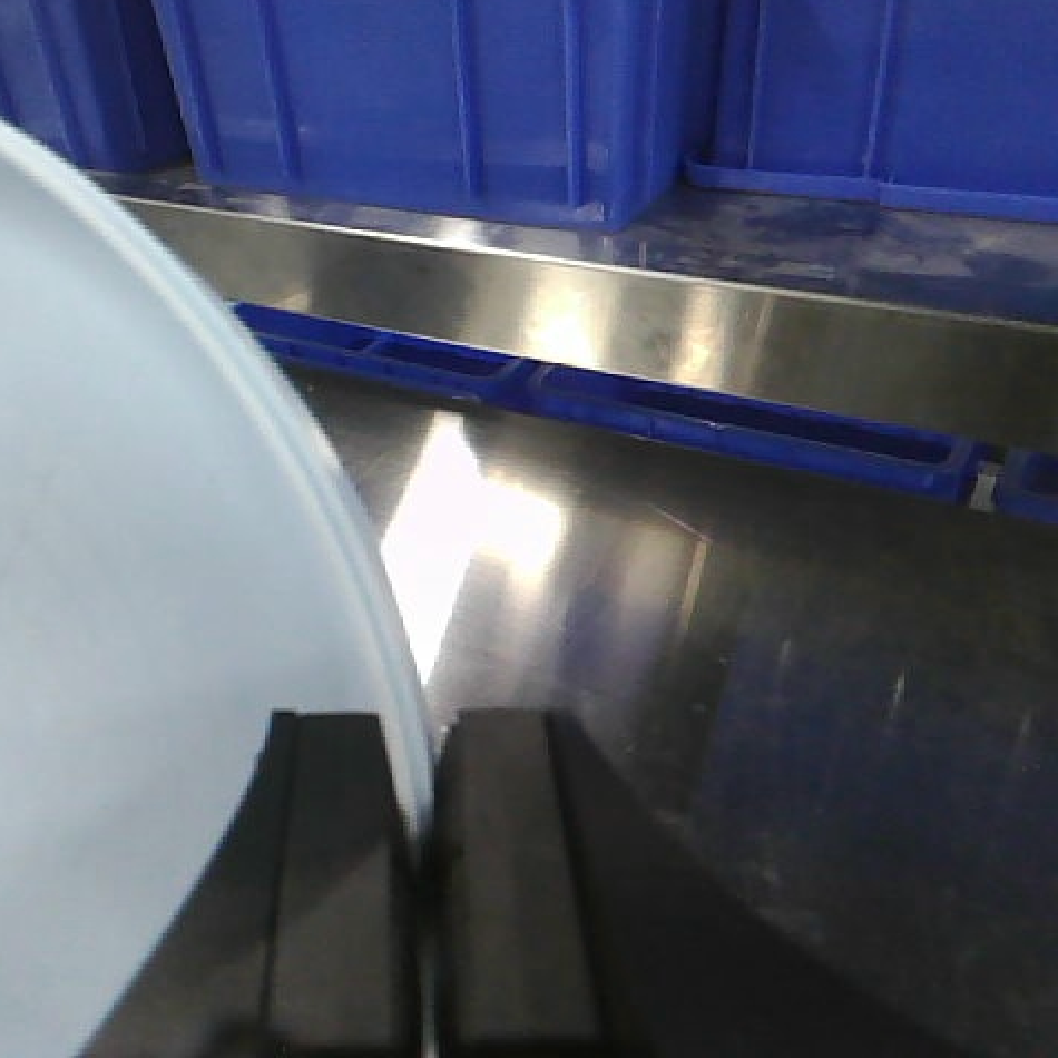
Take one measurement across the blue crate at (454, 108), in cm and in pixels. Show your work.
True span ≈ 32.4 cm
Edge pixels: (183, 108), (711, 108)
Apparent span = 711 - 183 = 528 px
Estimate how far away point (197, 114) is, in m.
0.699
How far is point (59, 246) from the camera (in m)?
0.135
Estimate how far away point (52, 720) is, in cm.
15.8
